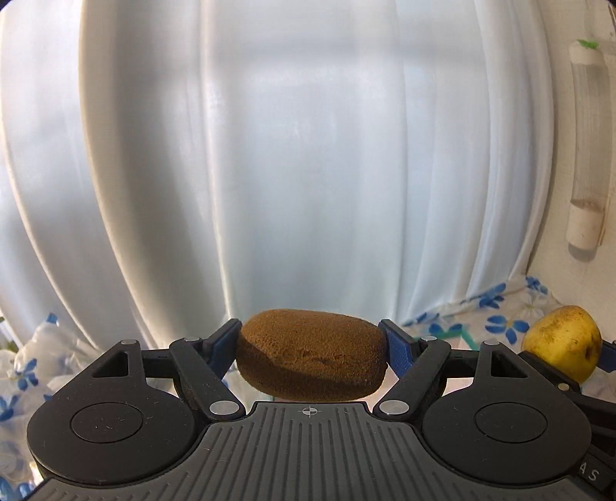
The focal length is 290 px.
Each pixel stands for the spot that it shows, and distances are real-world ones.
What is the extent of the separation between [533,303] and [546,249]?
0.144m

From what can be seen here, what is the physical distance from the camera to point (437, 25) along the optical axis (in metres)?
0.304

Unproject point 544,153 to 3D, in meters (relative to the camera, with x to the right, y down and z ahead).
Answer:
(0.513, -0.218, 0.437)

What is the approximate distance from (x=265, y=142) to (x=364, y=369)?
30.7 cm

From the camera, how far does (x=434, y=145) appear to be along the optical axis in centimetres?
40.2

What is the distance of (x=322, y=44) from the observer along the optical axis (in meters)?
0.303

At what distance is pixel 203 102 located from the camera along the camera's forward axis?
0.283m

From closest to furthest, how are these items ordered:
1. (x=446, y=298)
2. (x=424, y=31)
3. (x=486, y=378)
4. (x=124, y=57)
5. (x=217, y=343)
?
(x=486, y=378), (x=217, y=343), (x=124, y=57), (x=424, y=31), (x=446, y=298)

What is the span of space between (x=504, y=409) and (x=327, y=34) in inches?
16.18

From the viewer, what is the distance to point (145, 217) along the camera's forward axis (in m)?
0.342

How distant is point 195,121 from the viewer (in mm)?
314

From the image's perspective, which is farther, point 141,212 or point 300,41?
point 141,212

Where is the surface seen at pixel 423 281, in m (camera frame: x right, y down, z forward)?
(0.222, 0.052, 0.523)

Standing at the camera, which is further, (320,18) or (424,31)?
(424,31)

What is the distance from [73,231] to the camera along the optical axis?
13.14 inches

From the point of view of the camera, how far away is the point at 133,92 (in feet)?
0.879

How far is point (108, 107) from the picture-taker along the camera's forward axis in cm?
25.7

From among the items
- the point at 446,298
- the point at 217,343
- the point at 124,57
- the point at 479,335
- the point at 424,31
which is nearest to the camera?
the point at 217,343

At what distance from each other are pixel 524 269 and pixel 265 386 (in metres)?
0.765

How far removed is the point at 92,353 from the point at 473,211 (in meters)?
0.751

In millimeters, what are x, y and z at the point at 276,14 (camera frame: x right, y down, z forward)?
(-40, -300, 266)

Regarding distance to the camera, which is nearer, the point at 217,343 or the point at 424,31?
the point at 217,343

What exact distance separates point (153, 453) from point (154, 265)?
1.257 ft
